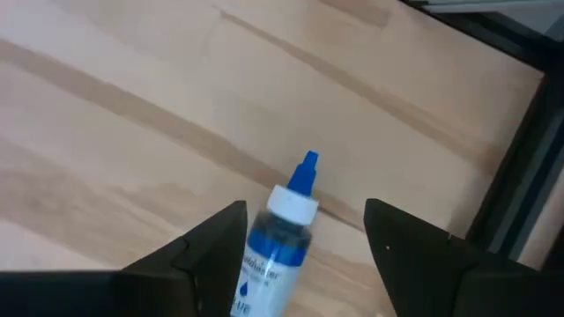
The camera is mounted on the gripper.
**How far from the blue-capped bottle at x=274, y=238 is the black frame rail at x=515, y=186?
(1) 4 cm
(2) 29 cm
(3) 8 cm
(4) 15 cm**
(4)

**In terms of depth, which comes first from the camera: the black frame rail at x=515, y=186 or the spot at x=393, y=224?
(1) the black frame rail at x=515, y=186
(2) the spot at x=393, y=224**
(2)

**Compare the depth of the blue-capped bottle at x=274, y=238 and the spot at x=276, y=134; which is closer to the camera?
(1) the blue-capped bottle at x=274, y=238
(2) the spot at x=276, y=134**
(1)

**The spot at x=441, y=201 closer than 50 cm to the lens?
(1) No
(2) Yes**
(2)

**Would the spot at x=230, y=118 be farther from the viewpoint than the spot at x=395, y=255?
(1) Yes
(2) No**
(1)

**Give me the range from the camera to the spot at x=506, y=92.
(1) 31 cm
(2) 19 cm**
(2)

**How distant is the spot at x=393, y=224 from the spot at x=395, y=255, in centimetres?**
1 cm.

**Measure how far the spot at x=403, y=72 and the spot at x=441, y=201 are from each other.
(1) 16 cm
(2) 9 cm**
(2)

